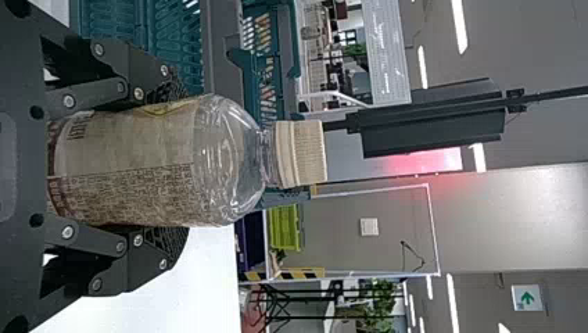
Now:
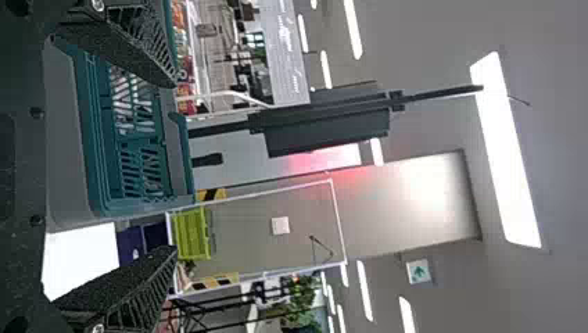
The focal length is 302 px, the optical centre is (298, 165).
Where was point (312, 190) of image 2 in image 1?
[406, 194]
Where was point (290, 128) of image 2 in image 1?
[389, 128]
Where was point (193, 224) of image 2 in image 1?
[286, 216]
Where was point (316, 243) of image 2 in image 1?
[407, 249]
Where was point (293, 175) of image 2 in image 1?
[384, 177]
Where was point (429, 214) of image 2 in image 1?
[547, 233]
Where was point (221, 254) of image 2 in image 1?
[308, 248]
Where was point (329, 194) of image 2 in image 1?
[424, 200]
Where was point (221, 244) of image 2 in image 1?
[309, 238]
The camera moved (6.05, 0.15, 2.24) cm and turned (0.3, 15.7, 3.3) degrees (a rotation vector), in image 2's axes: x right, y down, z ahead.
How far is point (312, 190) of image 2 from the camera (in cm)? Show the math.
In image 1: (406, 194)
Lens distortion: small
Corrected for the turn = (406, 194) rotated by (-0.3, -15.7, -3.3) degrees = (320, 190)
Shift in x = 320 − 312 = 8 px, too small to triangulate
Depth ≈ 233.9 cm
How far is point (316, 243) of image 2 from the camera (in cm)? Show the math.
In image 1: (407, 249)
Lens distortion: small
Corrected for the turn = (407, 249) rotated by (-0.3, -15.7, -3.3) degrees = (324, 242)
Shift in x = 324 − 316 = 8 px, too small to triangulate
Depth ≈ 228.0 cm
